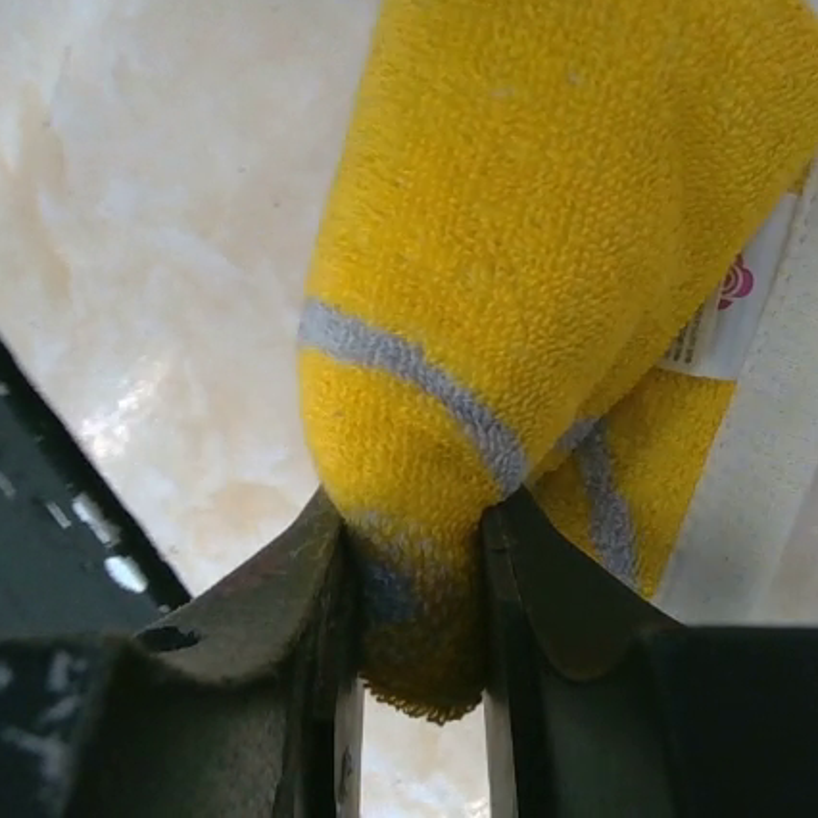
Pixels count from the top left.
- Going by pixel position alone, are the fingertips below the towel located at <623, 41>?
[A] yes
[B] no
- A
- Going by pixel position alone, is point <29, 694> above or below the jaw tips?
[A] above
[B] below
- B
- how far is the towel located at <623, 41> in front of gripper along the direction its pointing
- 0.015 meters.
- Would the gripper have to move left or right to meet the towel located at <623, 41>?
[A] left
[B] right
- B
